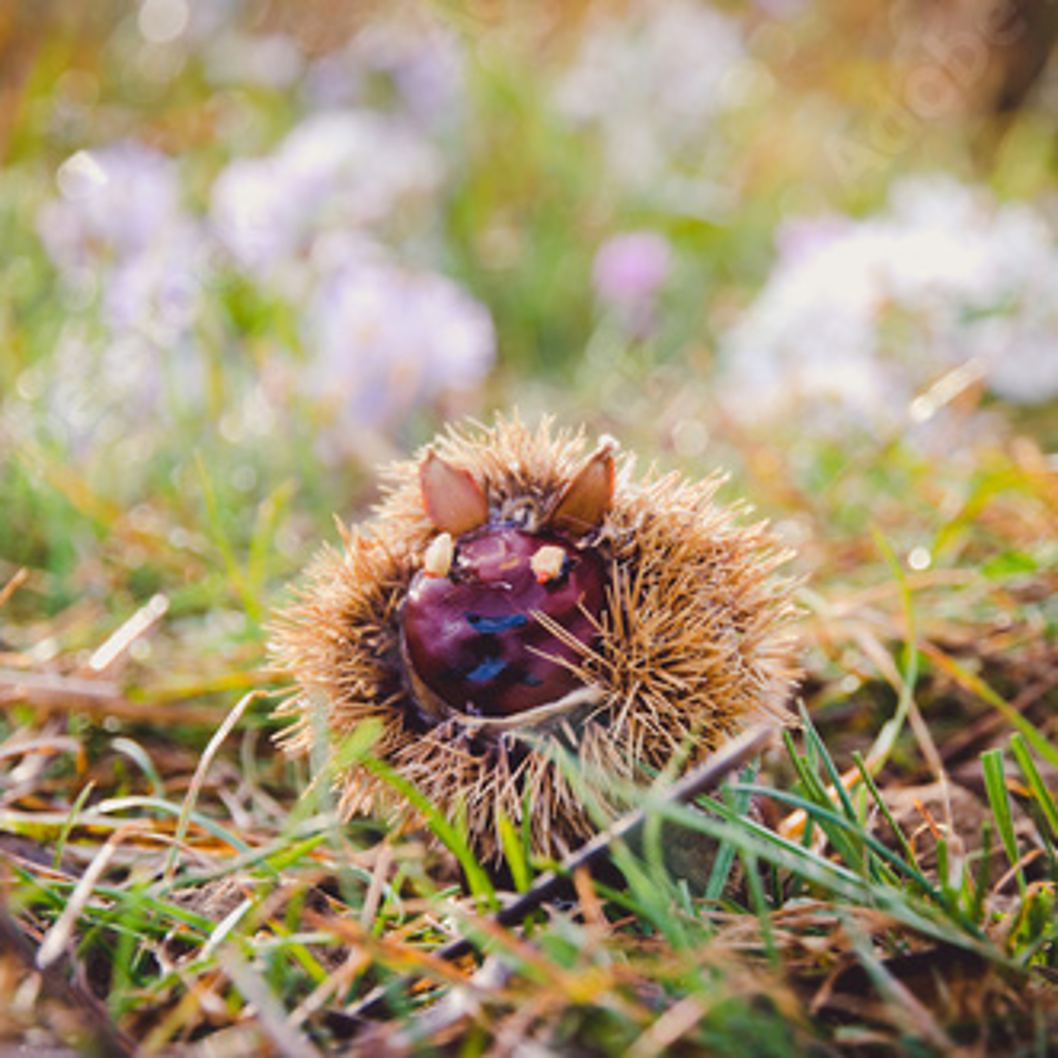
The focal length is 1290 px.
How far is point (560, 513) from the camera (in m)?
0.150
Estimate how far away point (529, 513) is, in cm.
15.3
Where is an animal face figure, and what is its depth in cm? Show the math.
Location: (506, 596)
Edge pixels: (458, 714), (605, 442)
Apparent span = √((605 - 458)² + (714 - 442)²) = 309 px
Physical span ≈ 3.5 cm
Distance = focal length × physical span / apparent span = 1290 × 3.5 / 309 = 14.6 cm
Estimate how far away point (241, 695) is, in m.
0.209
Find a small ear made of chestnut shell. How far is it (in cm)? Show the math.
Location: (586, 493)
Edge pixels: (567, 535), (612, 439)
Apparent span = √((612 - 567)² + (535 - 439)²) = 106 px
Physical span ≈ 1.2 cm
Distance = focal length × physical span / apparent span = 1290 × 1.2 / 106 = 14.6 cm
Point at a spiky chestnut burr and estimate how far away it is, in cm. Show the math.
Location: (535, 631)
Edge pixels: (279, 663), (784, 599)
Apparent span = √((784 - 279)² + (663 - 599)²) = 509 px
Physical span ≈ 5.8 cm
Distance = focal length × physical span / apparent span = 1290 × 5.8 / 509 = 14.7 cm
